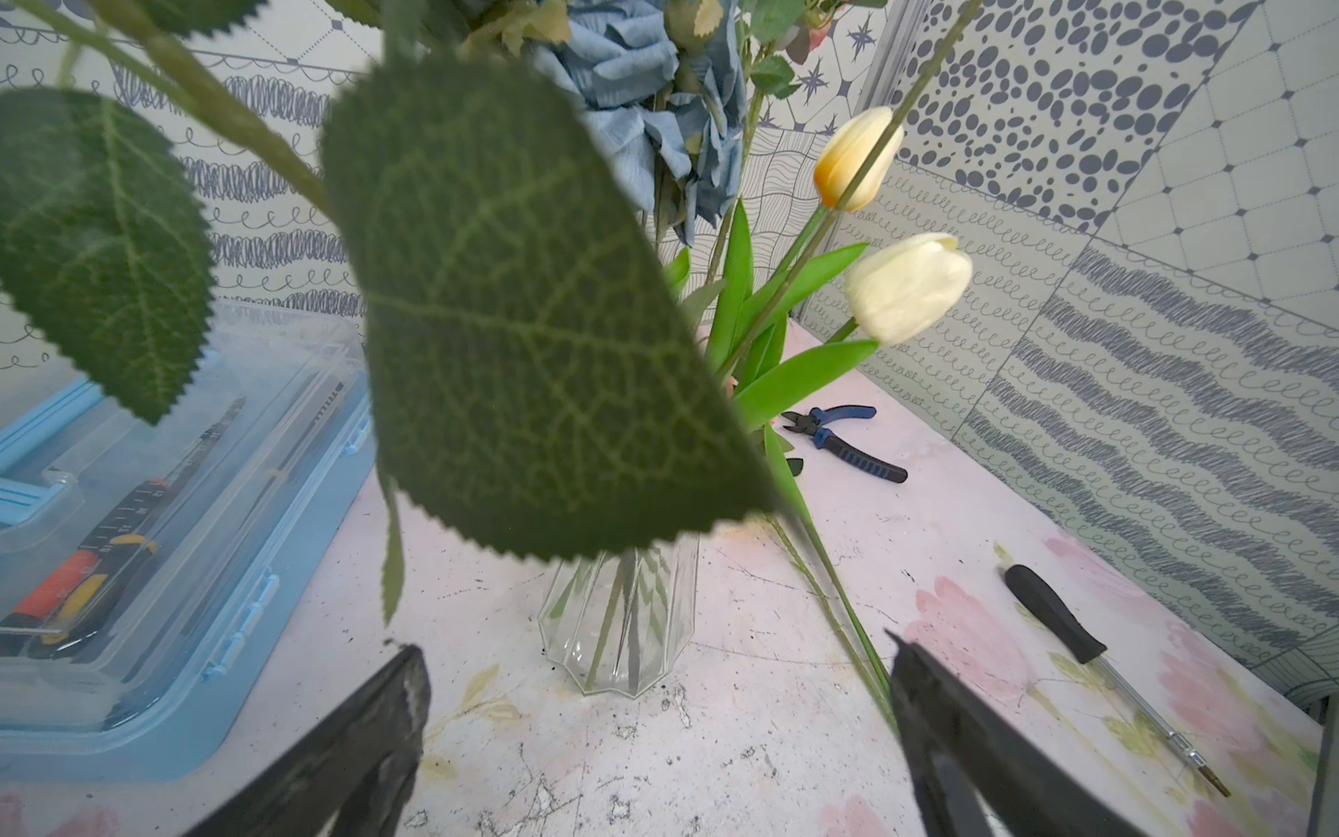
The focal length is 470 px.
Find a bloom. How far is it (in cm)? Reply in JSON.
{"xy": [904, 283], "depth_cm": 17.8}
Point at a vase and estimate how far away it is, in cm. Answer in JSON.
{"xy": [616, 617], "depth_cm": 27.7}
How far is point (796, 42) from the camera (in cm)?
24.2
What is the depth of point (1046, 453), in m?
0.610
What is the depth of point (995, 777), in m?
0.067
